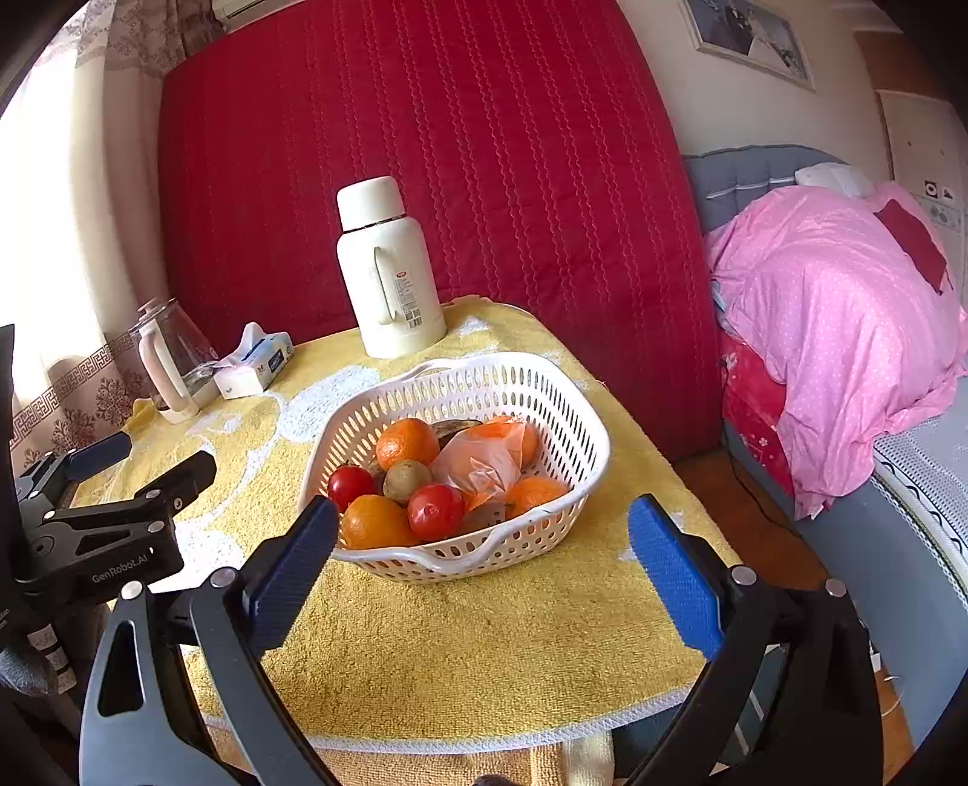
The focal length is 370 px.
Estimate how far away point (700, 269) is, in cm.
96.6
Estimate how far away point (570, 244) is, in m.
0.951
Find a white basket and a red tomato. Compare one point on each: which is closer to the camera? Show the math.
White basket: pixel (502, 383), depth: about 28.3 cm
Red tomato: pixel (435, 508), depth: about 17.1 cm
Depths: 17.1 < 28.3
Closer to the camera: red tomato
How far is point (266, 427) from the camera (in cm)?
39.0
